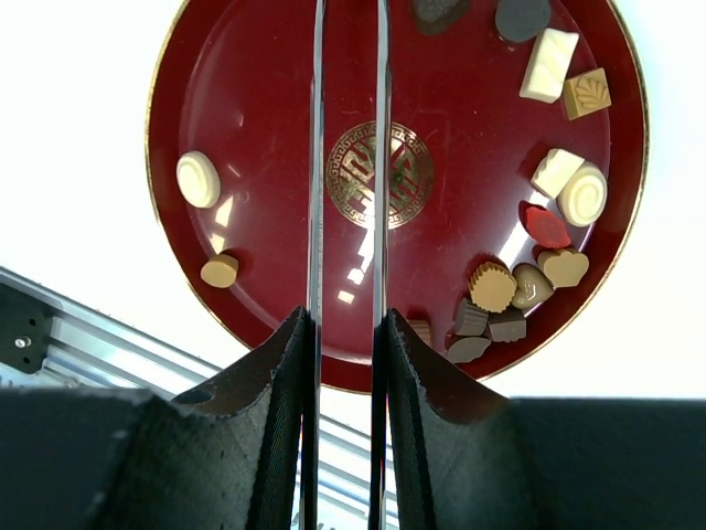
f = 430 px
Give me the direct distance from the red plate at (x=266, y=133) to the spot at (x=235, y=180).
Answer:
40 mm
Roughly how far is the spot at (x=224, y=69) from the spot at (x=530, y=250) in the actual scene?
Answer:
229 mm
Find out if the spot at (x=292, y=86) is farther than 500 mm from the camera
Answer:
no
